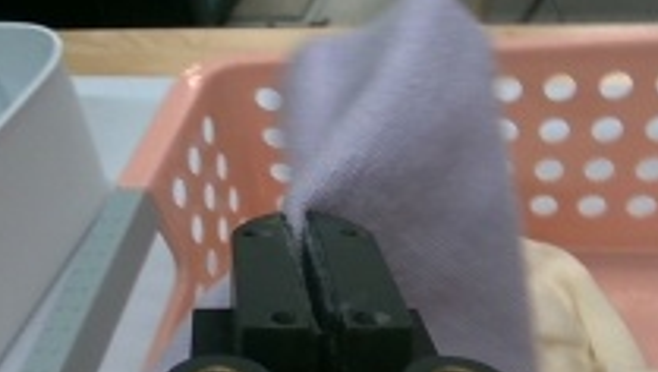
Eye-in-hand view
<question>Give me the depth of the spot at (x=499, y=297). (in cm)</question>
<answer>12.7 cm</answer>
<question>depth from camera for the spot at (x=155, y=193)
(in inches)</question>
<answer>7.4 in</answer>
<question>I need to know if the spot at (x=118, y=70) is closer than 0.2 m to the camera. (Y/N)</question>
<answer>N</answer>
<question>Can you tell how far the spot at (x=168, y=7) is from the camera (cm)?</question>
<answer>150.5 cm</answer>
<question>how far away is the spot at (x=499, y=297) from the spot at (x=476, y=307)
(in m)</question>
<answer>0.004 m</answer>
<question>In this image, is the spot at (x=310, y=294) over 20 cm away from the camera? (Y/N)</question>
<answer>N</answer>
